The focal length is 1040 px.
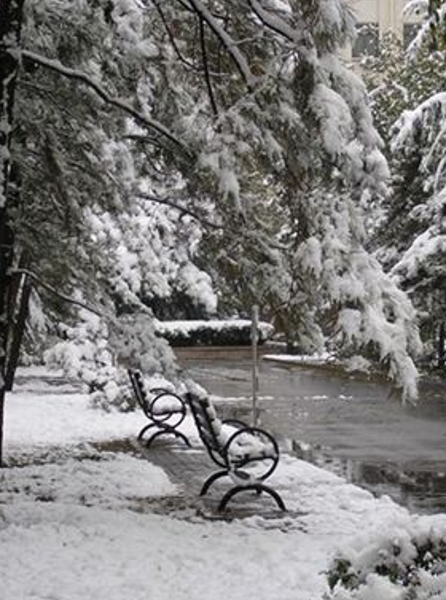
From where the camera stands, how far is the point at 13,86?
8.02m

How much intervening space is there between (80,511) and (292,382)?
63.2 feet

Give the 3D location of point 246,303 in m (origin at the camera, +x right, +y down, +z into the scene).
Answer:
(0.20, 0.03, 8.93)

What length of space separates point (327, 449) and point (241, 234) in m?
6.38

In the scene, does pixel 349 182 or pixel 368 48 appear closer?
pixel 349 182

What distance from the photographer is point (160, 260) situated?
2459 cm

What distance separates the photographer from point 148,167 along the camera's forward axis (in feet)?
35.6

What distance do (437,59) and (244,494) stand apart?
2571 cm

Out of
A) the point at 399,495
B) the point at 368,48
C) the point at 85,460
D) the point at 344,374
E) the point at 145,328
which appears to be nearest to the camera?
the point at 145,328

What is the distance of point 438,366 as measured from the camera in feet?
99.7

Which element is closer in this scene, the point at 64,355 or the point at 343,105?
the point at 343,105

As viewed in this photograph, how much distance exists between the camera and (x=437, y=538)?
5.04 m

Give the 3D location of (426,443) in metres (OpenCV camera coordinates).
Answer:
(2.92, 2.06, 14.95)

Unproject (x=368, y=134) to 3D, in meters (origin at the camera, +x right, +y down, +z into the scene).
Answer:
(1.06, -1.20, 7.62)

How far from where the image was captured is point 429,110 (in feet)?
84.4

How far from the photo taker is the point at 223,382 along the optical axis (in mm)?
27443

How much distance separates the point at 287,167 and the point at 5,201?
2199 mm

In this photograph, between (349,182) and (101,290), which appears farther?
(101,290)

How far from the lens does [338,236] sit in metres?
7.71

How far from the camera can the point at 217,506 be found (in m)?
9.57

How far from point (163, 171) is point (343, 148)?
3.25m

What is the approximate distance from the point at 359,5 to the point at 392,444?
158 ft

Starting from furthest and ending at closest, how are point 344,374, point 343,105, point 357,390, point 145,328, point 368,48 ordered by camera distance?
1. point 368,48
2. point 344,374
3. point 357,390
4. point 145,328
5. point 343,105
